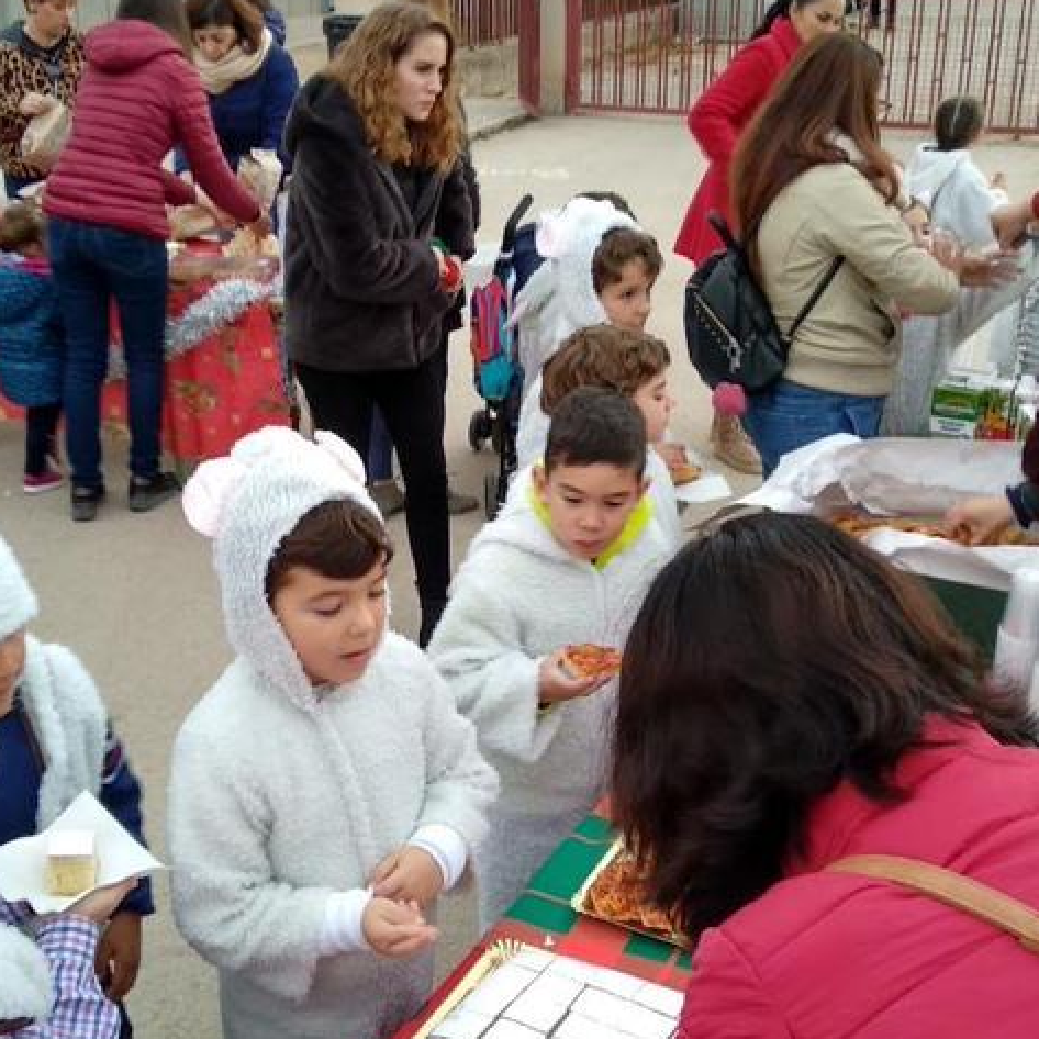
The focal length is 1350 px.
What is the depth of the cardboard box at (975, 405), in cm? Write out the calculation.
Endpoints: (930, 402), (1034, 410)
Real span ≈ 29.1 cm
Apparent span = √((1034 - 930)² + (410 - 402)²) = 104 px
Distance = focal length × real span / apparent span = 1350 × 29.1 / 104 = 377.7 cm
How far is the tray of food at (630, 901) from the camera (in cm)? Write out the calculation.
Endpoints: (614, 840), (683, 948)
Real span ≈ 19.9 cm
Apparent span = √((683 - 614)² + (948 - 840)²) = 128 px
Distance = focal length × real span / apparent span = 1350 × 19.9 / 128 = 209.9 cm
